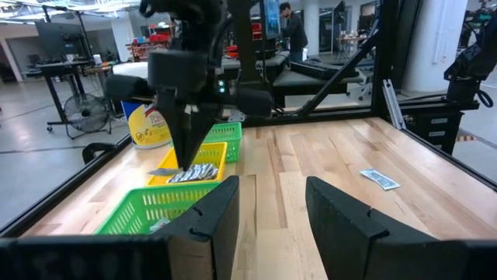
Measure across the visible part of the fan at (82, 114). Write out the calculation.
Physical size ≈ 55.2 cm
Edges: (66, 117), (107, 110)
Size in pixels = √((107 - 66)² + (117 - 110)²) = 42 px
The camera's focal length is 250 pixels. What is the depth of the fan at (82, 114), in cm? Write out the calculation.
Distance = focal length × physical size / size in pixels = 250 × 55.2 / 42 = 328.6 cm
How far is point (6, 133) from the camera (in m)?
3.616
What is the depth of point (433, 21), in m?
3.229
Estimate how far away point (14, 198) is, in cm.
204.7
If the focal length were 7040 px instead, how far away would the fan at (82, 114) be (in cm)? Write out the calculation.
Distance = focal length × physical size / size in pixels = 7040 × 55.2 / 42 = 9252.6 cm
